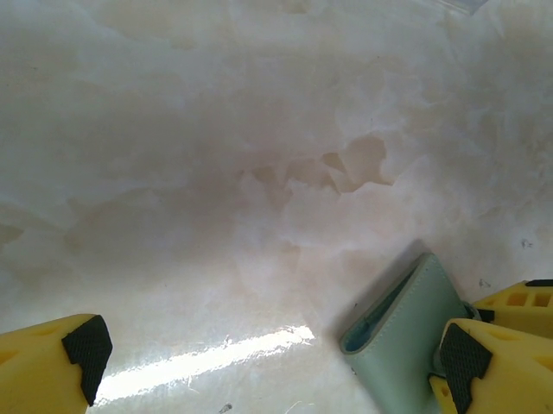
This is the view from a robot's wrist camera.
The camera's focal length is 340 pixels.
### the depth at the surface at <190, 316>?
It's 14 cm away.

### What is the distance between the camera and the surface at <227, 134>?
The surface at <227, 134> sits about 14 cm away.

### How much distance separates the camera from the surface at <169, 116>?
The camera is 13 cm from the surface at <169, 116>.

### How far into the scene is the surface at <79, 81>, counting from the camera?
Approximately 12 cm.

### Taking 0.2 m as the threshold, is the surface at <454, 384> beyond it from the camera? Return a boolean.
False

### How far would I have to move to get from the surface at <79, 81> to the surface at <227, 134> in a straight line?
Estimated: 6 cm.

